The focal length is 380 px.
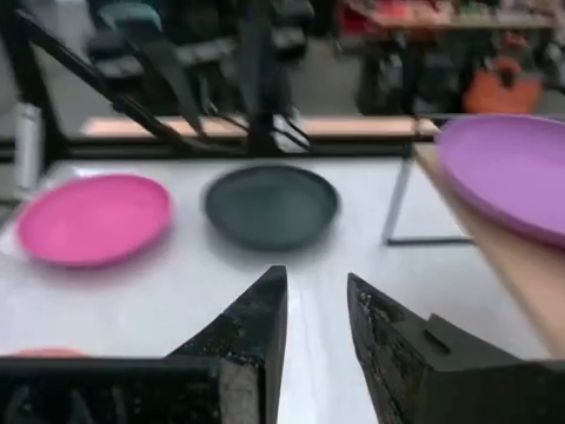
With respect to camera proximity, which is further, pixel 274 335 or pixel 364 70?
pixel 364 70

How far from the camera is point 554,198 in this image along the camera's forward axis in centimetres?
33.8

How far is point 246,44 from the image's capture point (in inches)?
10.77

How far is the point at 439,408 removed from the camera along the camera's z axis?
2.21 inches

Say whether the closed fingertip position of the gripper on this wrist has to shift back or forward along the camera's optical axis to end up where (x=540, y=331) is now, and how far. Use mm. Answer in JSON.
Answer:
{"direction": "forward", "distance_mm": 124}

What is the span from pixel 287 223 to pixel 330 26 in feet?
11.017

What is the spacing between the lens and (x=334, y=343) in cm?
37.5

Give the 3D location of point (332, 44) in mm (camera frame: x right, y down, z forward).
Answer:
(454, -1526, 3475)

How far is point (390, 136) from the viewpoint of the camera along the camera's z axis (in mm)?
710

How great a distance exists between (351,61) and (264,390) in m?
3.680

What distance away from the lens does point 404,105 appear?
257.9 cm

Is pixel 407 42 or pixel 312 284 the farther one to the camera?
pixel 407 42

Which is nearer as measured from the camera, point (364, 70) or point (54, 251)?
point (54, 251)

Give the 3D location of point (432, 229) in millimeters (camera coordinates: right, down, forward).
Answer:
(203, 23, 520)

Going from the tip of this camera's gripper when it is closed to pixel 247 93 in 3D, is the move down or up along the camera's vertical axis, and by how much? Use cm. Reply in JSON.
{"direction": "up", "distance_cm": 10.5}

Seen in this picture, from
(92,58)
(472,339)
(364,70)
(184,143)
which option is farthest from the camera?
(364,70)

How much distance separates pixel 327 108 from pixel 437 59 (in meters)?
0.748

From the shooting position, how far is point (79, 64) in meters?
0.544

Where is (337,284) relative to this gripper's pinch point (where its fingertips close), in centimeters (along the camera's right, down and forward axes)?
(5.4, 6.4, 32.6)

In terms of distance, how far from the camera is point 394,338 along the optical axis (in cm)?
7.1

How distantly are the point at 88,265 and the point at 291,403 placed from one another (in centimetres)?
26.5

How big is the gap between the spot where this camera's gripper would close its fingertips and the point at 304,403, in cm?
26.1

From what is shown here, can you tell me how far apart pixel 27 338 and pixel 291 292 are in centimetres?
26.6

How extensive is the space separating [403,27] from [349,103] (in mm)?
581

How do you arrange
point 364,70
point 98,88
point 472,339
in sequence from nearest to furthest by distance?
1. point 472,339
2. point 98,88
3. point 364,70

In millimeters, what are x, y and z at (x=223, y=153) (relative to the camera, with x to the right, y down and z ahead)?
(-101, -98, 643)

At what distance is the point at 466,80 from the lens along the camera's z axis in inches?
96.60
